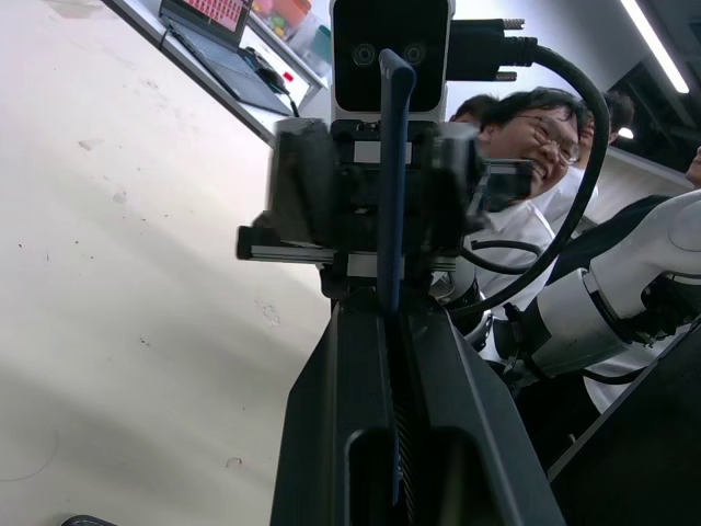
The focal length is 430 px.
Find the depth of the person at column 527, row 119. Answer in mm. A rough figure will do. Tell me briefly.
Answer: I'd say 899 mm.
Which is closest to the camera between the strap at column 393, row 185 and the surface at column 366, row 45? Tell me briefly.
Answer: The strap at column 393, row 185, it seems.
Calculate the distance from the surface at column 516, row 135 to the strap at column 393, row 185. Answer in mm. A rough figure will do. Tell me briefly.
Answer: That's roughly 928 mm.
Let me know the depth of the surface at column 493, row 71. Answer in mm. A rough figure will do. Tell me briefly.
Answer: It's roughly 167 mm from the lens.
